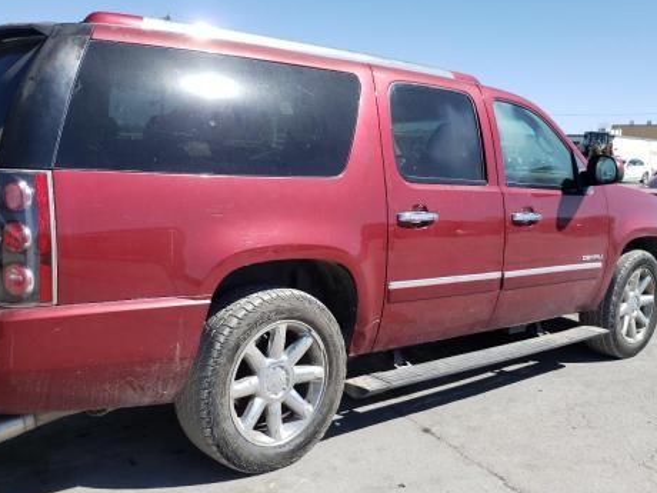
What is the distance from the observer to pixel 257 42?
316cm

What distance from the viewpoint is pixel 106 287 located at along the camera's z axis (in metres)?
2.52

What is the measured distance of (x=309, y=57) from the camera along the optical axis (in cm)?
334

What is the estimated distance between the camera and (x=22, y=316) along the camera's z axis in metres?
2.35

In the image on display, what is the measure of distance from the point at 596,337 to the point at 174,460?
3.39 m

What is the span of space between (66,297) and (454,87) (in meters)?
2.58

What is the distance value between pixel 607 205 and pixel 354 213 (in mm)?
2415

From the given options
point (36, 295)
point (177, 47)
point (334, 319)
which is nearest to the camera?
point (36, 295)

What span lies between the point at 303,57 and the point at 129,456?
2.08 m

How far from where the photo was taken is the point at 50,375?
8.06 feet

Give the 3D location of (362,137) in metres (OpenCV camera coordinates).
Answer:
(0.16, -0.53, 3.42)

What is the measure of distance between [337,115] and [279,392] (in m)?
1.34

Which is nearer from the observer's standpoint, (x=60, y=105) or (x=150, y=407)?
(x=60, y=105)

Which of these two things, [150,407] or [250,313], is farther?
[150,407]

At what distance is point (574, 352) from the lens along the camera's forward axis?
5.58m

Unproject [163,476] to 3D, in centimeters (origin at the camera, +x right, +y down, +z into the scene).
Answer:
(-75, 105, 307)

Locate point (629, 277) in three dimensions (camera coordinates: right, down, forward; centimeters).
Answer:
(218, 23, 522)

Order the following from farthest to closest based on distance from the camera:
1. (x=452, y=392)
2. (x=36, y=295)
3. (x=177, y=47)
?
(x=452, y=392), (x=177, y=47), (x=36, y=295)

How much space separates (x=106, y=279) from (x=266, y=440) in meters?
1.11

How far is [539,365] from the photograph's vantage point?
518 cm

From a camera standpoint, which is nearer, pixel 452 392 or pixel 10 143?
pixel 10 143

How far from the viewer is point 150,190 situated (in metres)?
2.62

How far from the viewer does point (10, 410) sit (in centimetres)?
247
